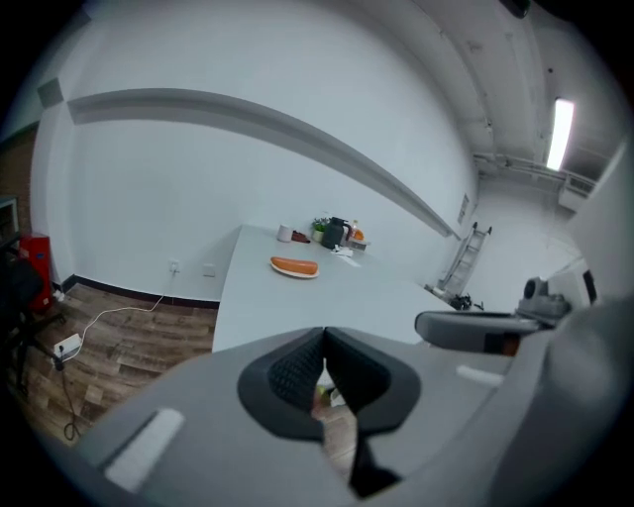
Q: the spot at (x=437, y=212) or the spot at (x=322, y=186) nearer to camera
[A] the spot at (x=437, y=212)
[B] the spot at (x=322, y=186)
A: B
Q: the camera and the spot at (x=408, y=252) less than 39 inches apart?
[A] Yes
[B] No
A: B
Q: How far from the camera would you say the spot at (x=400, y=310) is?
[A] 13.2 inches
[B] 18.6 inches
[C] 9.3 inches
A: B
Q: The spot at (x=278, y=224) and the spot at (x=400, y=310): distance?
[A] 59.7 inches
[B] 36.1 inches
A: B
